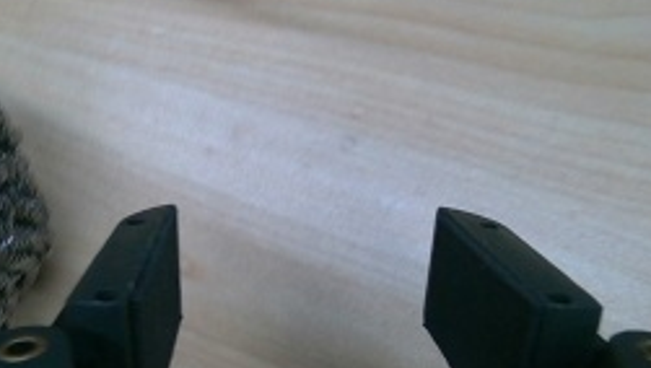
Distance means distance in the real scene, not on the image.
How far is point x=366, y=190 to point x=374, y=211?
0.6 cm
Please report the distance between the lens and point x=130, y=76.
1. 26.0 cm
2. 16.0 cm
2.
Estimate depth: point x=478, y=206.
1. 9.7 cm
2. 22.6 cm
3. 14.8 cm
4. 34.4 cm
3.
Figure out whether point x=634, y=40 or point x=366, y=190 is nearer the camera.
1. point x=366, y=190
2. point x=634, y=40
1.
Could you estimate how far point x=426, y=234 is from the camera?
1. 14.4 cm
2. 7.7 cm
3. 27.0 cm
1.
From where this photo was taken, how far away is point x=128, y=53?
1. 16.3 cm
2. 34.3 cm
1.
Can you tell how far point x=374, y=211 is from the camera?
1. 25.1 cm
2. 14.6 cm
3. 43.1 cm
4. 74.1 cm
2.
